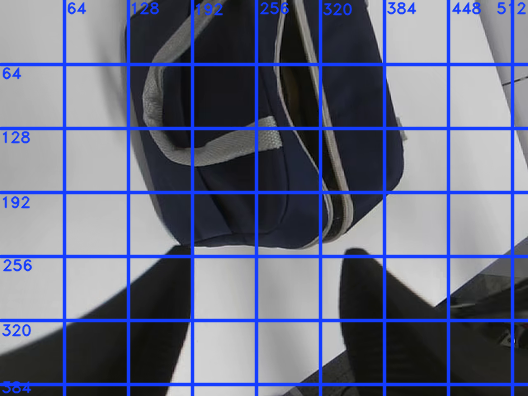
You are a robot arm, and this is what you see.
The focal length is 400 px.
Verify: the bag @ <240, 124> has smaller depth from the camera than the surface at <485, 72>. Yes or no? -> yes
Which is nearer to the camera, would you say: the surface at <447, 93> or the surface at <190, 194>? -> surface at <190, 194>
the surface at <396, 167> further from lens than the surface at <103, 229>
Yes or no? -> no
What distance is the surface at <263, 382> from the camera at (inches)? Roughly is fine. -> 18
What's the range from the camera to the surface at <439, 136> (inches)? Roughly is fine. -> 26
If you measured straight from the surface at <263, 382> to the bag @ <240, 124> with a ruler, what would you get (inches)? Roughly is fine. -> 13
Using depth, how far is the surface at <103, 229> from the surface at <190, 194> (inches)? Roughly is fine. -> 5
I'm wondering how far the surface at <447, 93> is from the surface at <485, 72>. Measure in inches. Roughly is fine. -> 5
